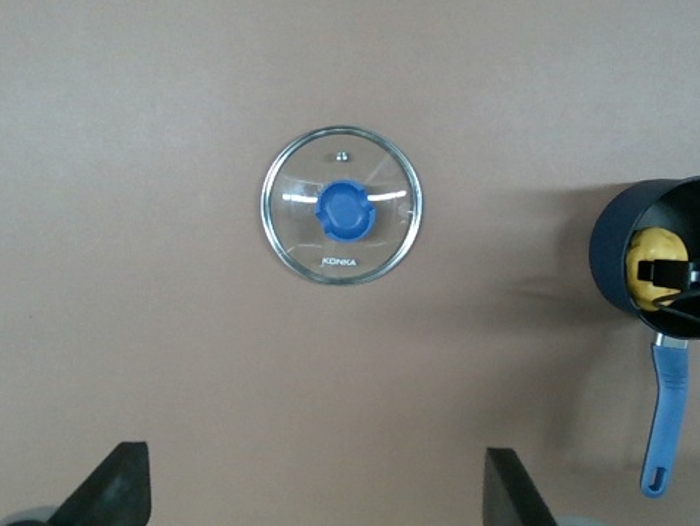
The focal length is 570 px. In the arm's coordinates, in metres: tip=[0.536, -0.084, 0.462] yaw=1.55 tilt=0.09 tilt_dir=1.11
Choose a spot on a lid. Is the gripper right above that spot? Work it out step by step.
Lid: at (340, 197)
Spot straight below the gripper: (308, 269)
Offset right in the picture ~ 0.033 m
Offset up in the picture ~ 0.079 m
Picture right, in the arm's axes = (cos(yaw), sin(yaw)) = (cos(1.55), sin(1.55)) = (0.021, 1.000)
Picture up, in the arm's axes = (-sin(yaw), cos(yaw)) = (-1.000, 0.021)
Move = offset right * picture right + offset up * picture up = 0.033 * (0.021, 1.000) + 0.079 * (-1.000, 0.021) = (-0.078, 0.035) m
Target = tip + move = (0.536, -0.084) + (-0.078, 0.035) = (0.458, -0.049) m
Distance to move = sqrt((-0.078)**2 + 0.035**2) = 0.085 m
Lined up (within 0.02 m)? 0.085 >= 0.02, so no
